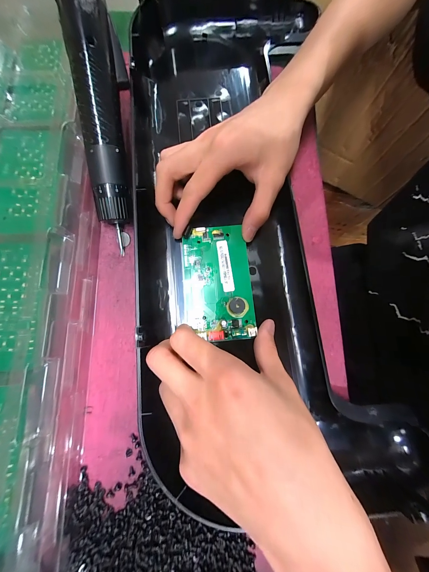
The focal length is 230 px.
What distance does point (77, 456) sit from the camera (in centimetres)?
18.3

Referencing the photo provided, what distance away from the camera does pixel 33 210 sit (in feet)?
0.673

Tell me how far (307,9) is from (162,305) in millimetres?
375

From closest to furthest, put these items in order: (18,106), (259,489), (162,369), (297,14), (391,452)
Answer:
(259,489)
(162,369)
(391,452)
(18,106)
(297,14)

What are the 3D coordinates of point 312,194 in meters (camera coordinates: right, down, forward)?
(0.102, -0.096, 0.239)

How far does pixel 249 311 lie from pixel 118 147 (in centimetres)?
18.6

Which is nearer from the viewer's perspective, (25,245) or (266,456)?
(266,456)

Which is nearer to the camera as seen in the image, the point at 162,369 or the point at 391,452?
the point at 162,369

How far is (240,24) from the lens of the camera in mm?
269

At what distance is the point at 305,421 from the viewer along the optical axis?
13.3cm

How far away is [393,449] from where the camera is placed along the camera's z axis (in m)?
0.178

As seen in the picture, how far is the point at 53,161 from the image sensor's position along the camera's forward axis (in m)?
0.215

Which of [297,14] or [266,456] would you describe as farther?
[297,14]

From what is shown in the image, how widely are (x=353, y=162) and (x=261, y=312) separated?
344 mm

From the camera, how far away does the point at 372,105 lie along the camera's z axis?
1.134 feet

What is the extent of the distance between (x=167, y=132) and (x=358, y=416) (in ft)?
1.213

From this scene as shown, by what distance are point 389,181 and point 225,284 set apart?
42.9 cm

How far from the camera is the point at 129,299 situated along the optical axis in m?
0.214

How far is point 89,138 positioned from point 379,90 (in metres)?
0.399

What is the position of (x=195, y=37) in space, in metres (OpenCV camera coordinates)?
(-0.023, -0.297, 0.273)

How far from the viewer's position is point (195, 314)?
20.2 centimetres

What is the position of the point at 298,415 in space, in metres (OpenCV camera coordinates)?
(0.049, 0.076, 0.134)

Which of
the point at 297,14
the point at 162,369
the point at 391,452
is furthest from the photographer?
the point at 297,14
